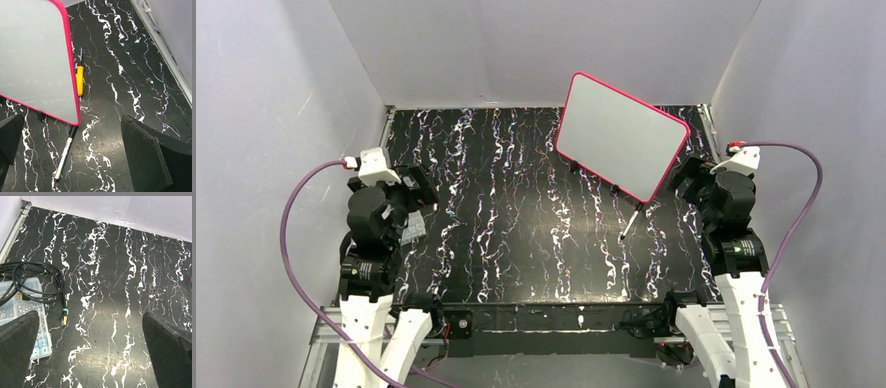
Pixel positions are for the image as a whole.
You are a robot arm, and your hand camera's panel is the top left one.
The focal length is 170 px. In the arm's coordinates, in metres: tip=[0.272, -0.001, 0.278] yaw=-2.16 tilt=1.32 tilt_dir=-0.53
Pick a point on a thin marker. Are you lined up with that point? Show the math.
Thin marker: pixel (65, 152)
Going straight down, the gripper lands at: (102, 154)
Offset right in the picture ~ -0.084 m
Offset up in the picture ~ 0.007 m
Picture right, in the arm's axes = (cos(yaw), sin(yaw)) = (cos(-2.16), sin(-2.16)) = (-0.556, -0.831)
Picture up, in the arm's axes = (-sin(yaw), cos(yaw)) = (0.831, -0.556)
Move = offset right * picture right + offset up * picture up = -0.084 * (-0.556, -0.831) + 0.007 * (0.831, -0.556) = (0.053, 0.066) m
Target = tip + move = (0.272, -0.001) + (0.053, 0.066) = (0.325, 0.065) m
Length of the move = sqrt(0.053**2 + 0.066**2) = 0.085 m
Lined up (within 0.02 m)? 0.085 >= 0.02, so no
